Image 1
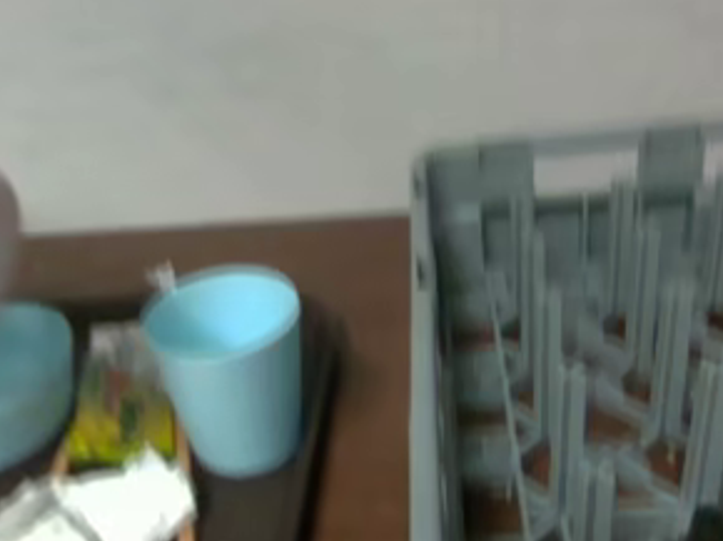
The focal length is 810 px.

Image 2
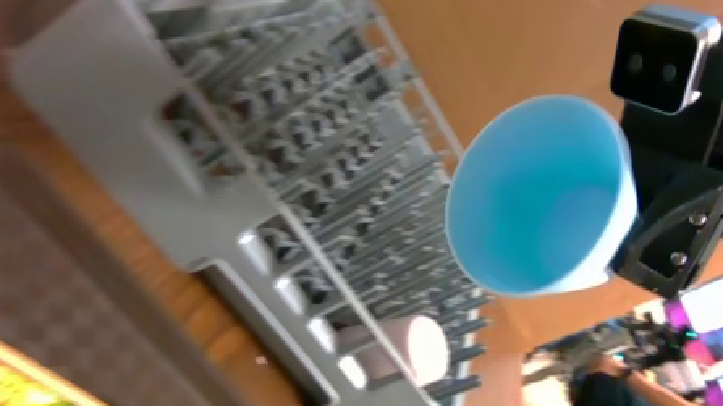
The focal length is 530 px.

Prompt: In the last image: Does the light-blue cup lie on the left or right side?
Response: Right

